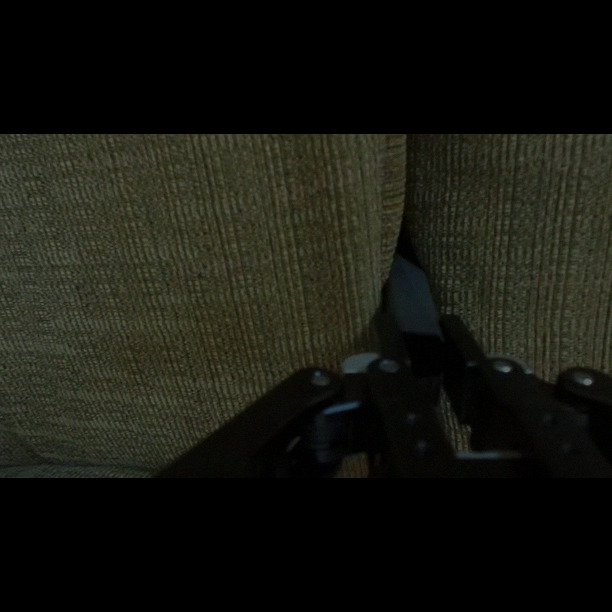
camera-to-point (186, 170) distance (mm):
199
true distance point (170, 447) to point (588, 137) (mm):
248
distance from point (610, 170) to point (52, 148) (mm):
234
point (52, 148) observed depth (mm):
213
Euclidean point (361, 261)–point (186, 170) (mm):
82
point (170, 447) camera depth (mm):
265
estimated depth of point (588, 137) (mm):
183
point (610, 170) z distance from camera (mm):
184
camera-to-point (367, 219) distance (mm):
191
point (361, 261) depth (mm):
197
